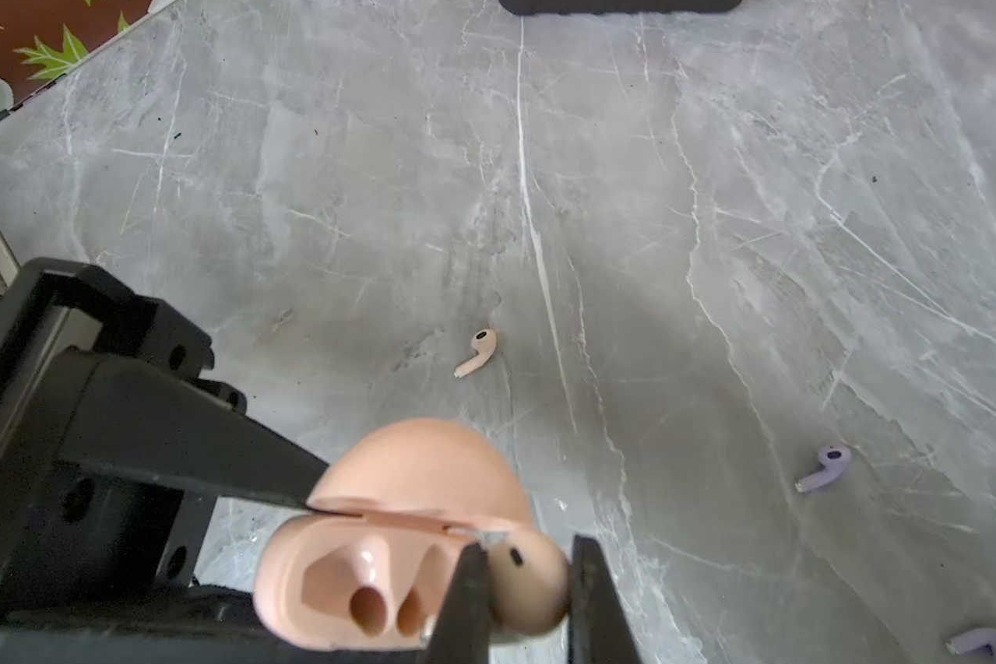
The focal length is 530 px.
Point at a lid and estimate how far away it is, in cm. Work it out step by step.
Pixel: (427, 469)
Edges: (337, 460), (518, 481)
Span in the image = √((518 - 337)² + (481 - 460)²) = 182 px
True span ≈ 3.7 cm
Distance from the camera = focal length × true span / span in the image = 530 × 3.7 / 182 = 10.8 cm
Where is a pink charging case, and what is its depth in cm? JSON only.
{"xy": [355, 567], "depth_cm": 10.2}
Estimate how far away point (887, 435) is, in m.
0.289
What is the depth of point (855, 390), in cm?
29.8
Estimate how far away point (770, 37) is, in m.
0.391
